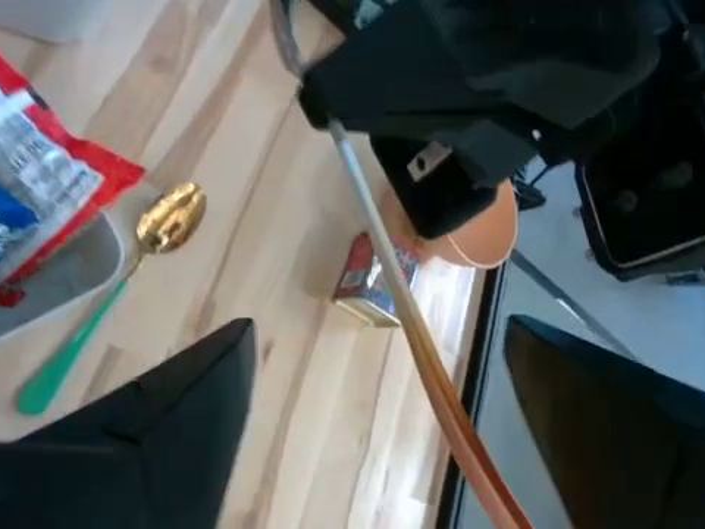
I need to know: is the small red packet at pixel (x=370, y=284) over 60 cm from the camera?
Nope.

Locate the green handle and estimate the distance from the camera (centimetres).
(x=75, y=354), 34 cm

